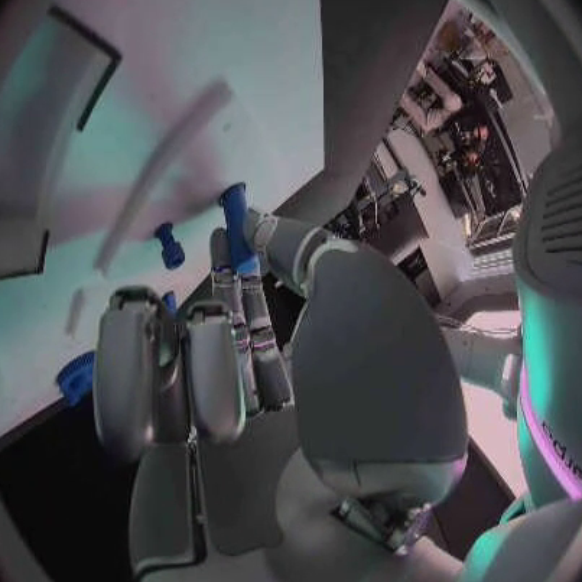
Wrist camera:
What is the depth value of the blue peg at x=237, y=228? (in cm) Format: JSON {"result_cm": 11.7}
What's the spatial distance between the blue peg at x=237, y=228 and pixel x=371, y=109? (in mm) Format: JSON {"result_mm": 166}
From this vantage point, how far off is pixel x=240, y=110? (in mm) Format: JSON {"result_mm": 78}
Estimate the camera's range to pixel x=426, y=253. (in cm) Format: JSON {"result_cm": 256.2}
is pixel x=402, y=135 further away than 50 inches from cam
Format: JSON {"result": true}
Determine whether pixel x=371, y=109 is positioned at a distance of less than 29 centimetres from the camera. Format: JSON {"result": true}
